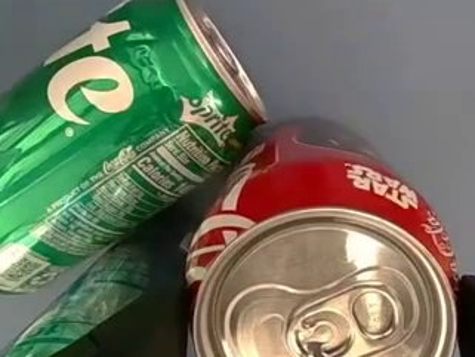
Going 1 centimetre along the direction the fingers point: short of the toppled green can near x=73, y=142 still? yes
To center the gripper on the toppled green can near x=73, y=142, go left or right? left
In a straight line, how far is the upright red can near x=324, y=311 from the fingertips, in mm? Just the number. 15
